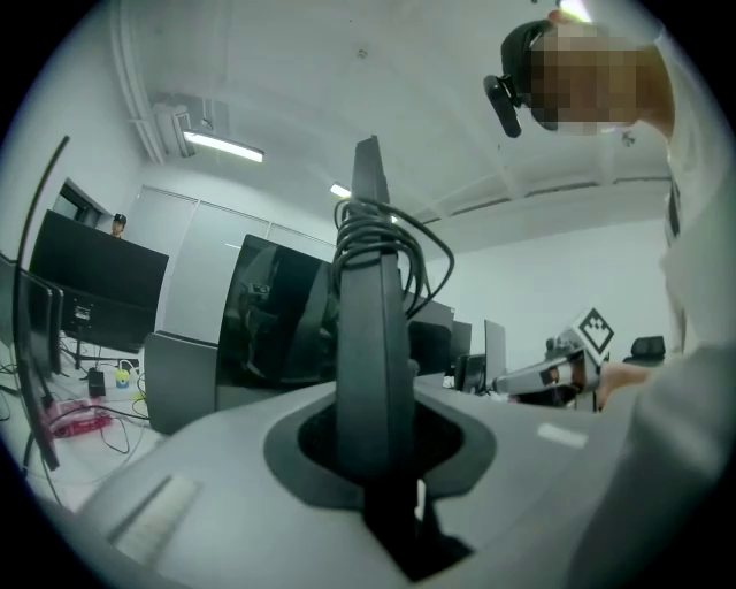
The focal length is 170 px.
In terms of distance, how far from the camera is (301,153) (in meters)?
2.27

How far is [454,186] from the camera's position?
2510 millimetres

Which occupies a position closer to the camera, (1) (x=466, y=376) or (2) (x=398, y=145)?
(1) (x=466, y=376)

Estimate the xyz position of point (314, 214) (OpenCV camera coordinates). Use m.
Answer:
(-1.049, -1.475, 2.926)

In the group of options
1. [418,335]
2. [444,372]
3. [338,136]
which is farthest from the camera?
[338,136]

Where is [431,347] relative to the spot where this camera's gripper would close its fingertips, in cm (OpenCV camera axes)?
(17.3, 10.8, 38.7)

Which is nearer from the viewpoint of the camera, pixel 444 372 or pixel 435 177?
pixel 444 372

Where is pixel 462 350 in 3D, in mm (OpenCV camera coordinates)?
(664, 405, 1151)

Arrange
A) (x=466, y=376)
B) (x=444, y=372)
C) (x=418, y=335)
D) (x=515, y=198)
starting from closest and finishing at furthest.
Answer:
1. (x=418, y=335)
2. (x=444, y=372)
3. (x=466, y=376)
4. (x=515, y=198)

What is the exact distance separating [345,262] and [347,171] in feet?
10.86

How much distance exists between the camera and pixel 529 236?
201.9 cm

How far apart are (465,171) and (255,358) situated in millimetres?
3205

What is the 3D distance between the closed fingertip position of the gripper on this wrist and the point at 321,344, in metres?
0.22

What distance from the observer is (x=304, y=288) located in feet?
0.93

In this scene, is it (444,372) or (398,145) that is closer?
(444,372)

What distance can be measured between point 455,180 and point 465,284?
1.75 metres

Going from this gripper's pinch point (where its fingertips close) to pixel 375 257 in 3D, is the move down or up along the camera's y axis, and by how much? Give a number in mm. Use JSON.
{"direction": "up", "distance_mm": 77}

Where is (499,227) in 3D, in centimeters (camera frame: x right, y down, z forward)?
(218.5, -116.1, 246.6)

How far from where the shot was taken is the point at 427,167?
226.3cm

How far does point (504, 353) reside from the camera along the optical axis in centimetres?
108.1

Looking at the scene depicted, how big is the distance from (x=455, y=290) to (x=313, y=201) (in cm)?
303.8

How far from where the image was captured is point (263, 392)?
0.24m

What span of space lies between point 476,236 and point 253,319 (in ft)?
11.42

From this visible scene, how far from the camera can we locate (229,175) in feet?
6.58

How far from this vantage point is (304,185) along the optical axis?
2794 millimetres

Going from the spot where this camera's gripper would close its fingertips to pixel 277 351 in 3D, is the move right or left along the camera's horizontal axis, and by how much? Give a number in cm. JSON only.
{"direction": "left", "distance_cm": 16.1}

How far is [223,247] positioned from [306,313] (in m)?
2.79
